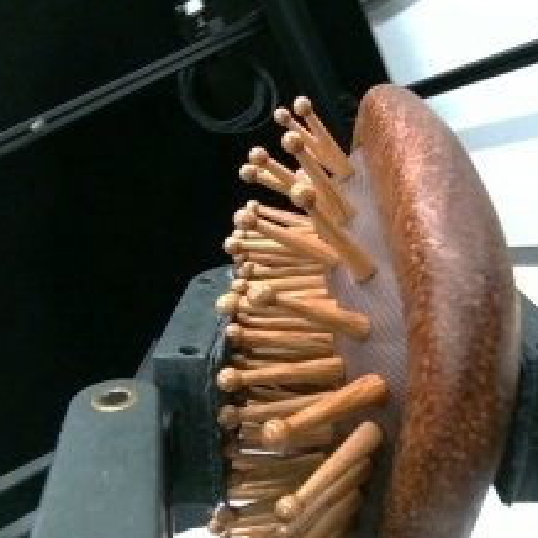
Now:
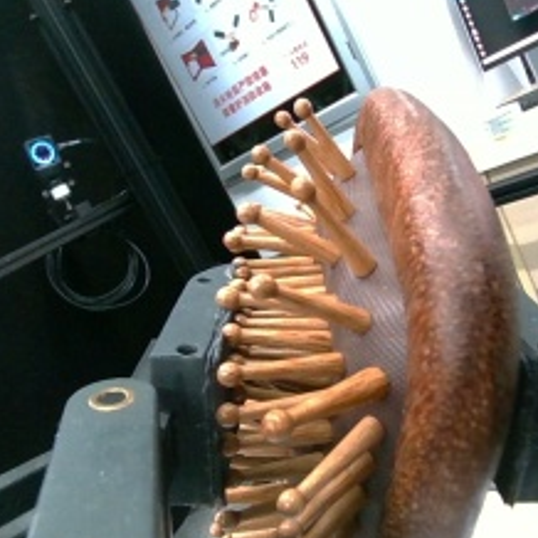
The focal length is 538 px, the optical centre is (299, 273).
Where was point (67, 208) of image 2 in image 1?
[200, 24]
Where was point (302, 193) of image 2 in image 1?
moved
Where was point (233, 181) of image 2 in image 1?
[374, 3]
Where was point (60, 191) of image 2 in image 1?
[193, 5]
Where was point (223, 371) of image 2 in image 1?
moved
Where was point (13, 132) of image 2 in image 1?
out of view
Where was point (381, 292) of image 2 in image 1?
moved
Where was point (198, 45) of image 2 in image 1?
out of view
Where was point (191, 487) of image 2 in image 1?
on the gripper
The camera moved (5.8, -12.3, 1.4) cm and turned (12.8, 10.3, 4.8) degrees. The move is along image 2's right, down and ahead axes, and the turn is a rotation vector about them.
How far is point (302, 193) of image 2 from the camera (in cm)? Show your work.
In image 1: it moved, so can't triangulate
Depth by eye ≈ 9.3 cm
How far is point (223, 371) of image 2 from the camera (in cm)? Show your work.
In image 1: it moved, so can't triangulate
Depth by eye ≈ 8.4 cm
